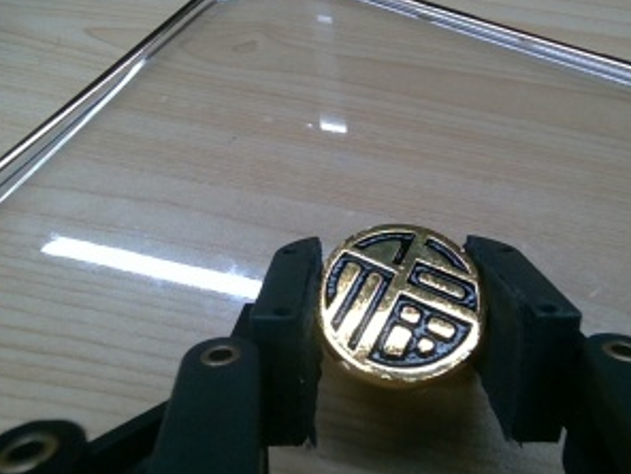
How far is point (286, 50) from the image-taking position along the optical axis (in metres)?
0.17

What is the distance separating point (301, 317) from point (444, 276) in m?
0.03

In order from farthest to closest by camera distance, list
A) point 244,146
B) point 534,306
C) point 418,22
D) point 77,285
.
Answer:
point 418,22 → point 244,146 → point 77,285 → point 534,306

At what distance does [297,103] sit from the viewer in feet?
0.51

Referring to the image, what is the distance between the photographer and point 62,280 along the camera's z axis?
0.13 m

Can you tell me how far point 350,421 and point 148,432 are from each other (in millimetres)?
51

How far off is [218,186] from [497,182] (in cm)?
8.3

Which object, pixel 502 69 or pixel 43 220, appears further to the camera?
pixel 502 69

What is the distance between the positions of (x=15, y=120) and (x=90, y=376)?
9.6 cm

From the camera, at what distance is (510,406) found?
72 millimetres

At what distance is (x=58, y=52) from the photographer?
0.579ft

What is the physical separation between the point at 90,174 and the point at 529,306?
0.13 meters

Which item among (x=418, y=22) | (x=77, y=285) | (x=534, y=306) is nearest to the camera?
(x=534, y=306)

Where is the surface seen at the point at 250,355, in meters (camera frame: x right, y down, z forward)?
(-0.009, 0.017, 0.067)

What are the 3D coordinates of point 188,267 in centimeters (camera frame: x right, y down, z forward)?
(-3.3, 0.8, 12.6)

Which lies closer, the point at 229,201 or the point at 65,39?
the point at 229,201

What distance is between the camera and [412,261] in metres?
0.09

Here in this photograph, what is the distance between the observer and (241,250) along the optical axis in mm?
128

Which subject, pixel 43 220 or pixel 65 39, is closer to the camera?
pixel 43 220

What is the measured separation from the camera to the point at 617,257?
0.12 m

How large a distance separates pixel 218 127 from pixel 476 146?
3.25 inches

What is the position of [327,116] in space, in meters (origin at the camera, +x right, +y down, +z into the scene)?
(0.004, -0.039, 0.152)

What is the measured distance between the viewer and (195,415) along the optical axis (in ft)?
0.18
